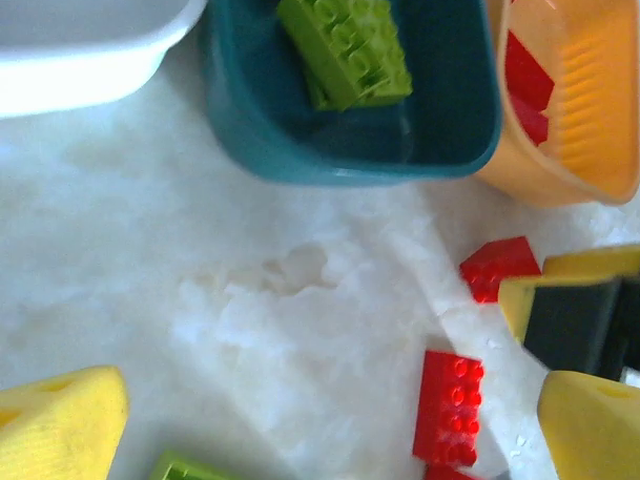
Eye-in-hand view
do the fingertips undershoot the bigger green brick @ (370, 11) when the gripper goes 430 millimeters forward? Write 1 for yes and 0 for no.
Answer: 0
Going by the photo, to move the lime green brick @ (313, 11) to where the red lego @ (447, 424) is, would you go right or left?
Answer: right
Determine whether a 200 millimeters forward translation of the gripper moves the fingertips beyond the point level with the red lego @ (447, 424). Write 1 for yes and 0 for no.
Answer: 1
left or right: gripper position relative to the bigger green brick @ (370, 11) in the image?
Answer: left
